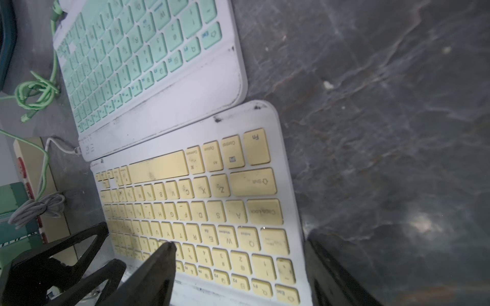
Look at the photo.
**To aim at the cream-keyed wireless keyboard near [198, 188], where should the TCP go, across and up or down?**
32 mm to the left / 10 mm up

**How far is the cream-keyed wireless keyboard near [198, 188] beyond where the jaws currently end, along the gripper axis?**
38 mm

